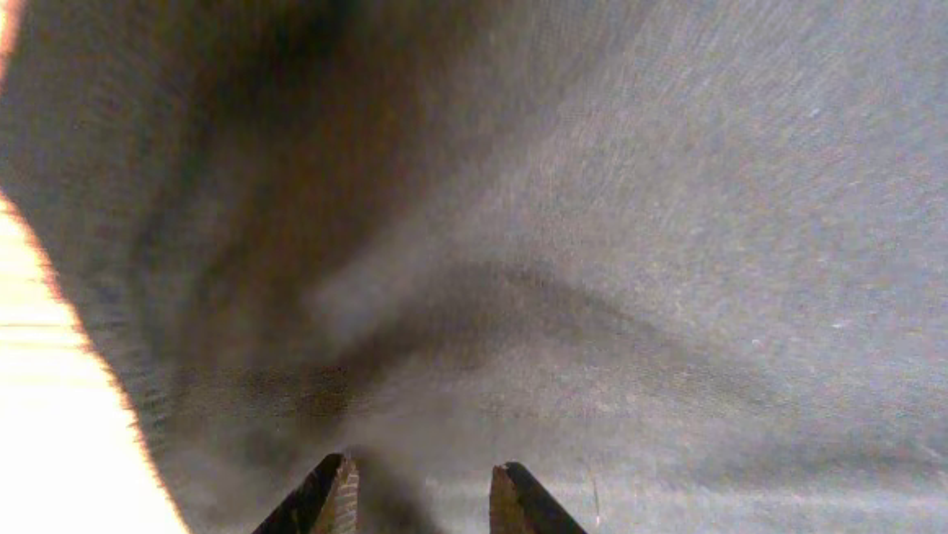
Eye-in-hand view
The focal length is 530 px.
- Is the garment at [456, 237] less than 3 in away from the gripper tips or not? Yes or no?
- Yes
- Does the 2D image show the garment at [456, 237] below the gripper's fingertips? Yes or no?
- No
